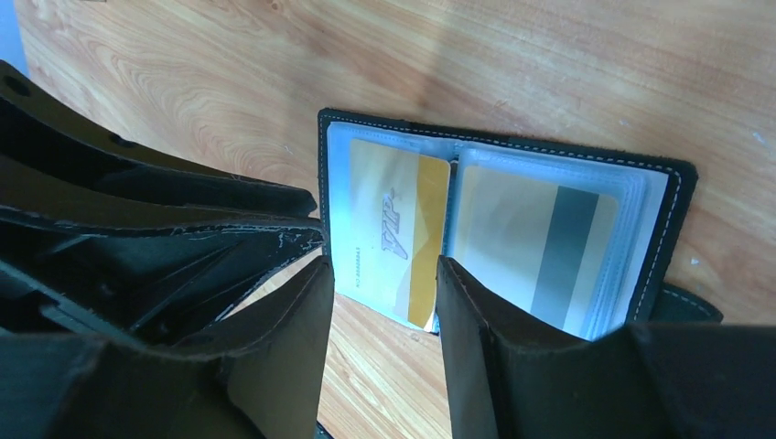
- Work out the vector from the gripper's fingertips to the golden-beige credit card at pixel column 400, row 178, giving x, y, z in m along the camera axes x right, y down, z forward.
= [0.013, -0.035, 0.023]
